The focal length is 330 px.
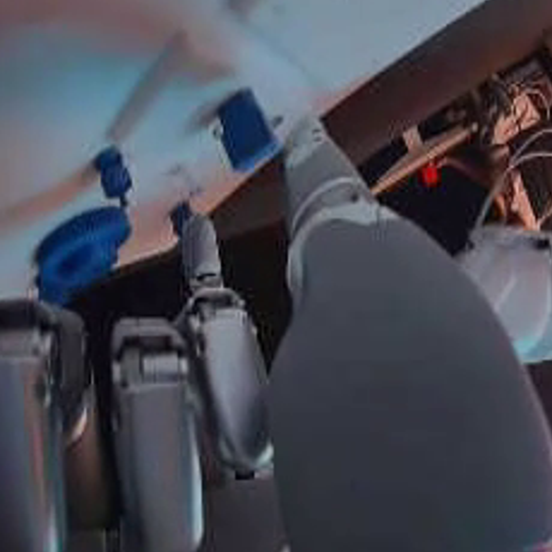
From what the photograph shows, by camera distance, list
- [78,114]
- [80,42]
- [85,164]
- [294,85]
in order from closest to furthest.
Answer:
[80,42]
[78,114]
[85,164]
[294,85]

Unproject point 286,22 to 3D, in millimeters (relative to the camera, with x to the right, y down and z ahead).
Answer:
(4, -78, 110)

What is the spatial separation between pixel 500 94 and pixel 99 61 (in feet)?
4.316

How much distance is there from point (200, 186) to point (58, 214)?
112 mm

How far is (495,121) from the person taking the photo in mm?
1032

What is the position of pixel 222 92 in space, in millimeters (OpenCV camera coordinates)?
(-24, -65, 134)

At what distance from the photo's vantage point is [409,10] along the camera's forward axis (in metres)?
0.142

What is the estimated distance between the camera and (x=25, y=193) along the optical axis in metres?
0.112

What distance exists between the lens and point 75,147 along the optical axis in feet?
0.368

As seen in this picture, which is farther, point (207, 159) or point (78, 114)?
point (207, 159)

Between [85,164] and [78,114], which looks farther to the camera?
[85,164]

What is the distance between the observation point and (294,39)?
12.4 cm

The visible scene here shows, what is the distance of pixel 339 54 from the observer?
15.7 cm

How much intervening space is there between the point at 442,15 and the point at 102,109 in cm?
19.5

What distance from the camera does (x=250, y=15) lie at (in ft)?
0.324

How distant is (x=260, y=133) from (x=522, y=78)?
1.208 meters

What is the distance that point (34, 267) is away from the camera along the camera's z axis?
174 millimetres

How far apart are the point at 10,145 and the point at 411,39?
219 millimetres

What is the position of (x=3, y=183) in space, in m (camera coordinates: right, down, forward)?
(-0.104, -0.029, 0.097)

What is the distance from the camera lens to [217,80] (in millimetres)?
124

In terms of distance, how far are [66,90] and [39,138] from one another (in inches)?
0.80

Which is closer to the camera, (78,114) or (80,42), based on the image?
(80,42)

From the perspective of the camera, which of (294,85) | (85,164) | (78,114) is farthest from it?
(294,85)
